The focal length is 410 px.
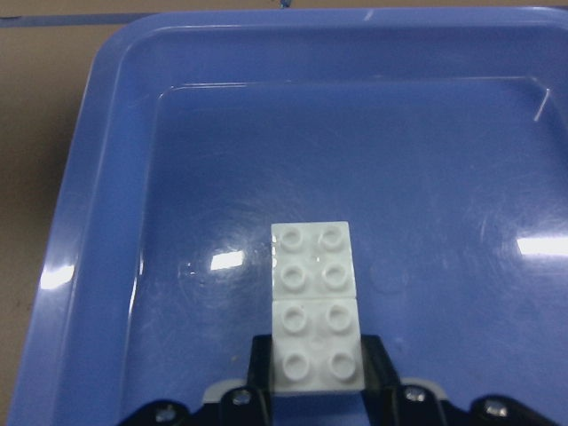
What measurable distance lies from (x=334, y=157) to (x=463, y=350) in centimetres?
10.4

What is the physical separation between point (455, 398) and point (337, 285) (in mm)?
62

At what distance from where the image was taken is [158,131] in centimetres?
21.4

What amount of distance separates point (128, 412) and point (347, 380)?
0.271 feet

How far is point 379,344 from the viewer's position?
139mm

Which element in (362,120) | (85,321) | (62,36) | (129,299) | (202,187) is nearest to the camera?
(85,321)

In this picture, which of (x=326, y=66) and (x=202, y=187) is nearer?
(x=202, y=187)

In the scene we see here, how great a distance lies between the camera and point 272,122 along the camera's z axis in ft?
0.714

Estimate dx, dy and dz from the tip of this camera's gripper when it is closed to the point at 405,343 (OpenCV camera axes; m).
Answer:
(0.035, -0.007, 0.004)

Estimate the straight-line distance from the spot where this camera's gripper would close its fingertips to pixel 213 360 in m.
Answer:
0.040

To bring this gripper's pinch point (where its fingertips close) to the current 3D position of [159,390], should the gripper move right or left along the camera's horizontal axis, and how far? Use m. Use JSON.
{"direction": "left", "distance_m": 0.060}

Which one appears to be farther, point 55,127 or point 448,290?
point 55,127

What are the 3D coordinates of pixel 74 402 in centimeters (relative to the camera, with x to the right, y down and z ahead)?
(-7.2, 6.5, 13.7)

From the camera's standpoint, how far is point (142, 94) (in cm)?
21.2

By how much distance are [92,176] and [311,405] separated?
0.125 m

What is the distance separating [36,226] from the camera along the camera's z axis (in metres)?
0.189

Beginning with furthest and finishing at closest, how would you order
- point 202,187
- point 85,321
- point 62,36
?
point 62,36 > point 202,187 > point 85,321

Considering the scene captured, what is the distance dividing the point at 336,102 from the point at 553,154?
114 mm

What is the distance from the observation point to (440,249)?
7.20 inches

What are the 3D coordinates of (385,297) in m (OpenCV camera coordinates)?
(0.040, 0.037, 0.172)

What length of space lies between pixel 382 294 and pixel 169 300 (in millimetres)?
90

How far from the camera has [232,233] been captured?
187 mm

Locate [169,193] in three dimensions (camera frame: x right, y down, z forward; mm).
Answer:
(-58, -8, 197)

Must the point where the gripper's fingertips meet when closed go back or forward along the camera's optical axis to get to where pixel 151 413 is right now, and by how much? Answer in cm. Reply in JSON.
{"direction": "back", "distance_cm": 5.7}

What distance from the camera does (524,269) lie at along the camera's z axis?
0.179 m

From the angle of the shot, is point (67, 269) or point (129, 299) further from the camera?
point (129, 299)

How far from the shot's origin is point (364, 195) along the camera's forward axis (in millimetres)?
196
